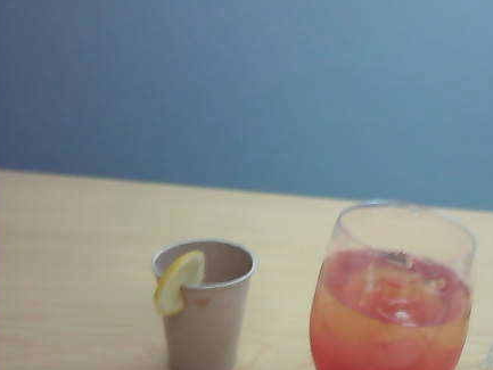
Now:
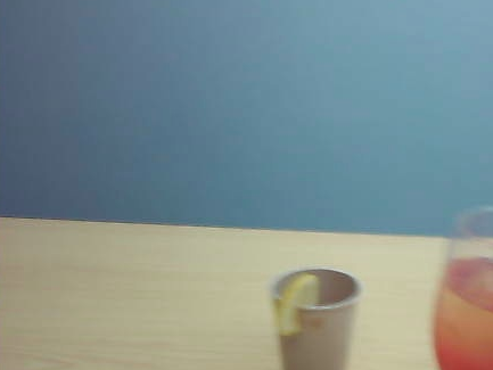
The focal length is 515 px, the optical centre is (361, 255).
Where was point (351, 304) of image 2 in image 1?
[243, 280]
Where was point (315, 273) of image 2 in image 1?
[203, 248]
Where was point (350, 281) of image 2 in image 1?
[243, 256]
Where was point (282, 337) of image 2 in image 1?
[165, 315]
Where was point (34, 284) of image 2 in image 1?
out of view
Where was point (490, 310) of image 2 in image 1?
[364, 310]
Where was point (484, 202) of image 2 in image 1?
[393, 169]
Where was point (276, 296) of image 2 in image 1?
[158, 272]
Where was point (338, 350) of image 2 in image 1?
[227, 328]
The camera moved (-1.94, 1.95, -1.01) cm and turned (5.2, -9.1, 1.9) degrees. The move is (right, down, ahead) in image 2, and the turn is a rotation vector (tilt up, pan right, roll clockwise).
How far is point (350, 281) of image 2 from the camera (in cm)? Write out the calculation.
Match in image 1: (243, 256)
Lens distortion: small
Corrected for the turn = (243, 256) rotated by (-5.2, 9.1, -1.9) degrees = (327, 305)
Parallax in y = 305 - 281 = 24 px
Pixels from centre = 305 - 255 = 50 px
Depth = (focal length · move down - pixels from centre · move ahead) / parallax = (515 · 1.95 - 50 · (-1.01)) / 24 = (1004.25 - (-50.5)) / 24 = 1054.75 / 24 = 43.9 cm
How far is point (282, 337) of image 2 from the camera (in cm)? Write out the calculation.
Match in image 1: (165, 315)
Lens distortion: small
Corrected for the turn = (165, 315) rotated by (-5.2, 9.1, -1.9) degrees = (255, 364)
Parallax in x = 255 - 282 = -27 px
Pixels from centre = 255 - 361 = -106 px
Depth = (focal length · move right - pixels from centre · move ahead) / parallax = (515 · (-1.94) - (-106) · (-1.01)) / (-27) = (-999.1 - 107.06) / (-27) = -1106.16 / (-27) = 41.0 cm
